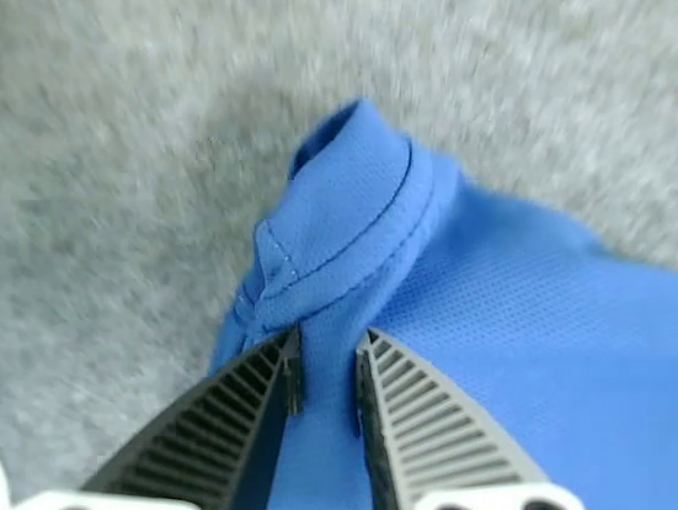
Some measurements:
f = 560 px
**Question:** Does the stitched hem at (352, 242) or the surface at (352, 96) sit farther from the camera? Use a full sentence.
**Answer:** Of the stitched hem at (352, 242) and the surface at (352, 96), the one farther from the camera is the surface at (352, 96).

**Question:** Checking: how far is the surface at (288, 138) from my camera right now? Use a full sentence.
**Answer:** The surface at (288, 138) appears at a camera distance of 15.7cm.

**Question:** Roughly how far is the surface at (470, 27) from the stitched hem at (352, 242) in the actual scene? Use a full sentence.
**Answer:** The estimated distance from the stitched hem at (352, 242) to the surface at (470, 27) is 7.5cm.

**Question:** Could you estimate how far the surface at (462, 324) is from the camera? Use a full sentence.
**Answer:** The camera depth at the surface at (462, 324) is 13.9cm.

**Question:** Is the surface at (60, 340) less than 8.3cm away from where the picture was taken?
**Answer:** no

